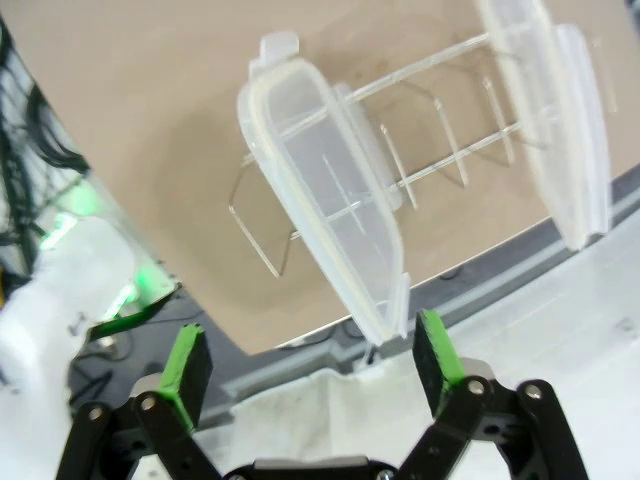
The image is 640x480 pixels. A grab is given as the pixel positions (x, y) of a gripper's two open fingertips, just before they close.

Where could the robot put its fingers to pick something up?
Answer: [[300, 242], [397, 128]]

